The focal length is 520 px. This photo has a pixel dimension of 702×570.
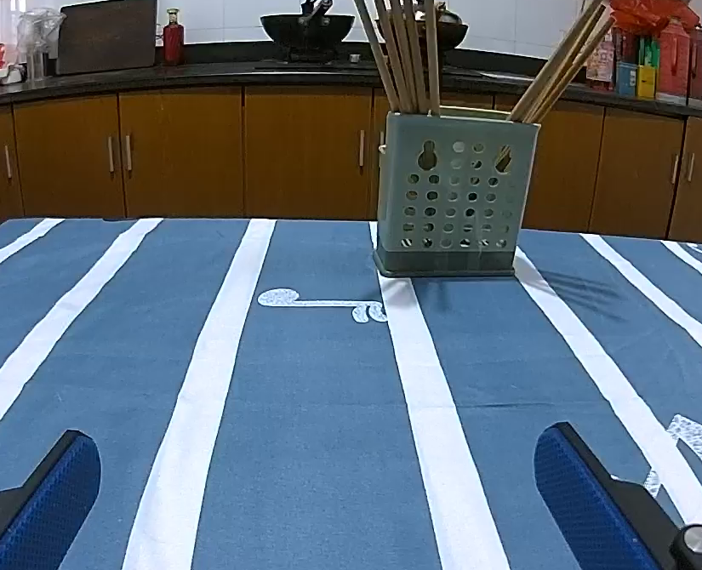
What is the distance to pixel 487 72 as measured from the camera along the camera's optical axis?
6.588 feet

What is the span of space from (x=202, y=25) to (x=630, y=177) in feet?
5.644

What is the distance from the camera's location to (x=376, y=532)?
8.40 inches

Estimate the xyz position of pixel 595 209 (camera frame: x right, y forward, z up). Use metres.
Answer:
(0.872, 1.715, 0.264)

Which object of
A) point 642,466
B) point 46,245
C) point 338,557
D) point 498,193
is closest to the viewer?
point 338,557

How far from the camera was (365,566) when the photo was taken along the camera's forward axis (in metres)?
0.196

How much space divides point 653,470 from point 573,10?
2290mm

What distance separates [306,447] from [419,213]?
249 mm

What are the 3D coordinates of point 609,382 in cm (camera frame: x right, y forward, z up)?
(17.8, 32.5, -6.6)

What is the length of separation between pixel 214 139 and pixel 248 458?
1.390 m

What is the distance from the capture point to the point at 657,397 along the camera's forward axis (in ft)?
1.011

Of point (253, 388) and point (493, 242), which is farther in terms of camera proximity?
point (493, 242)

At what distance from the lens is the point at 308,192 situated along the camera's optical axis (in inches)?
62.74

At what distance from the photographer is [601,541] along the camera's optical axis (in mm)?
81

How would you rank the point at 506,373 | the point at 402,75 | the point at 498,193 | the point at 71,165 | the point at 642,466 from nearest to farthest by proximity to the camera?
the point at 642,466 → the point at 506,373 → the point at 402,75 → the point at 498,193 → the point at 71,165

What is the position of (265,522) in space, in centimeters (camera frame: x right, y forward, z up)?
(-3.7, 21.4, -10.5)

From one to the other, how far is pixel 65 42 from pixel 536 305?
2081 millimetres

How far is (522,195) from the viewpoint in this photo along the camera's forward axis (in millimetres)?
453

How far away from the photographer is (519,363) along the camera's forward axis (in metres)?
0.344

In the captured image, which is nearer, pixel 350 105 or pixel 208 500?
pixel 208 500

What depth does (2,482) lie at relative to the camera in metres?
0.206

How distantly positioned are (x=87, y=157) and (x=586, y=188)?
5.436ft

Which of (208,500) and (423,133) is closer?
(208,500)
